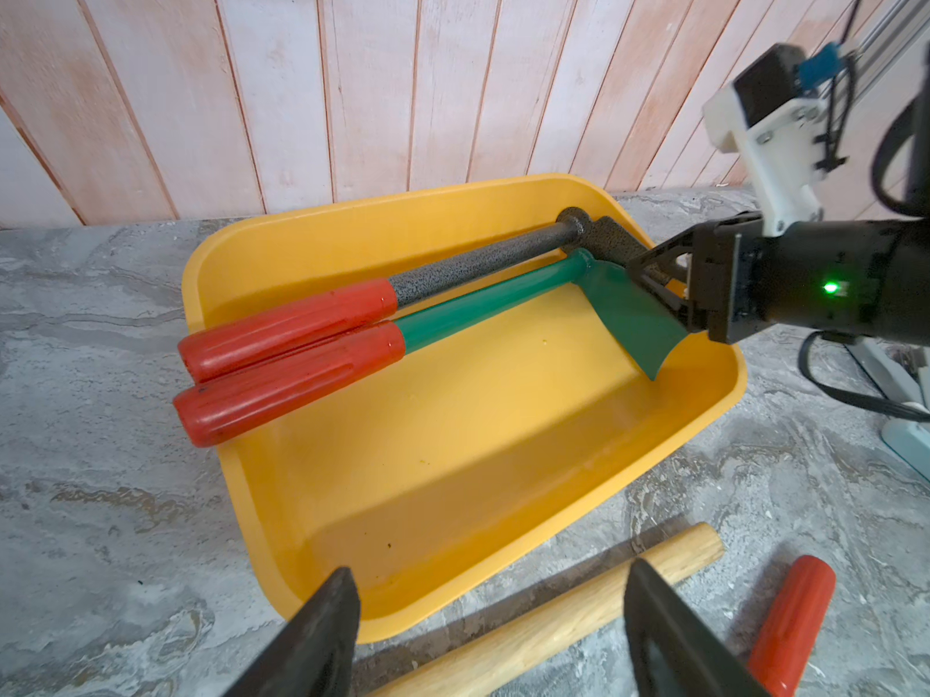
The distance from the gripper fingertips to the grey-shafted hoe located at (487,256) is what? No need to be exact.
0.24 m.

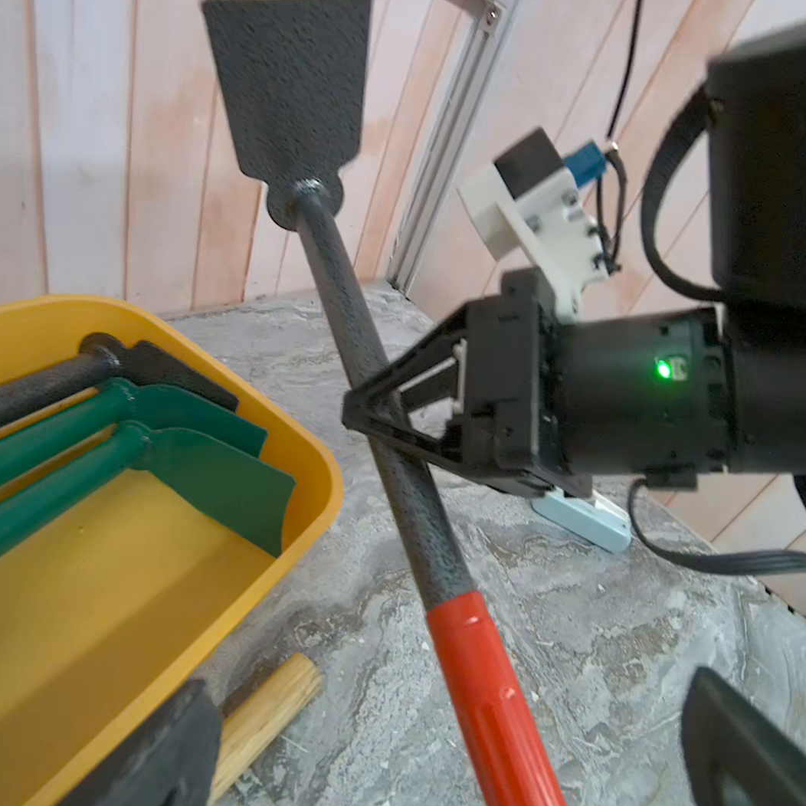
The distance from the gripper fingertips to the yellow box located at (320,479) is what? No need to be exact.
0.25 m.

